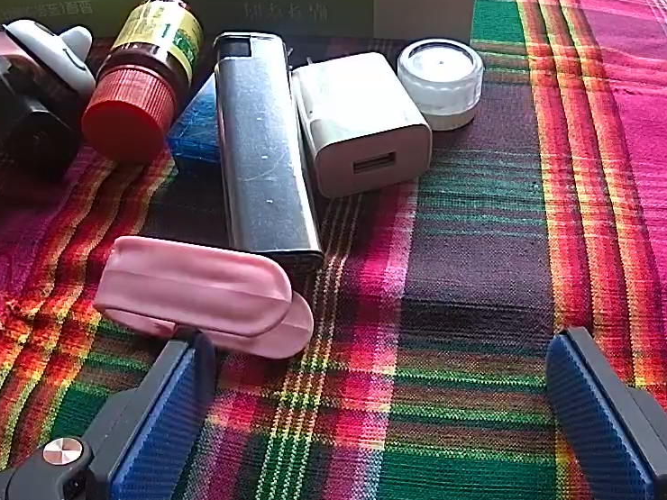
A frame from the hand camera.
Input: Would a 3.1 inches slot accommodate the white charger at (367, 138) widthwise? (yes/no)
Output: yes
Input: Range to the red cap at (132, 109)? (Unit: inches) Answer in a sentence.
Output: The red cap at (132, 109) has a depth from the camera of 5.9 inches.
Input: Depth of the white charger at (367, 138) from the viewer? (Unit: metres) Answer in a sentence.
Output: The white charger at (367, 138) is at a depth of 0.146 metres.
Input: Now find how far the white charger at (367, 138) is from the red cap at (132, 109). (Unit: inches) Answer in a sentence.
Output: Between the red cap at (132, 109) and the white charger at (367, 138), the distance is 2.7 inches.
